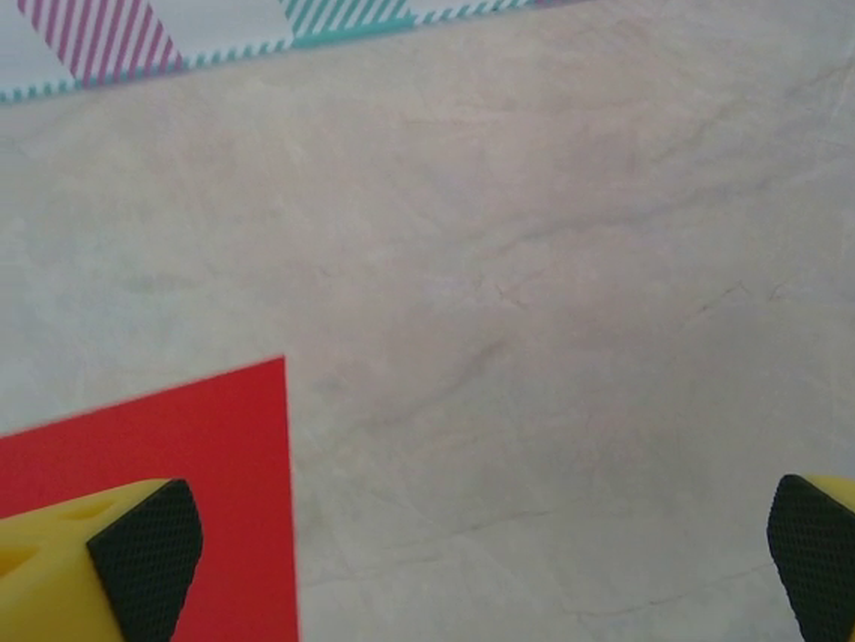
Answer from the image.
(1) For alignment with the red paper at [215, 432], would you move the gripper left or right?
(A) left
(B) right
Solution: (A)
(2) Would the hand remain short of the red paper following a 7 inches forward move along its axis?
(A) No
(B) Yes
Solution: (A)
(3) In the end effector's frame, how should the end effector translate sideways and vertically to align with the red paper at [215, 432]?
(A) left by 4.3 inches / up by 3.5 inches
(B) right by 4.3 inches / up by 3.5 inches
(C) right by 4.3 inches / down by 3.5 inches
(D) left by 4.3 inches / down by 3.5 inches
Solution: (D)
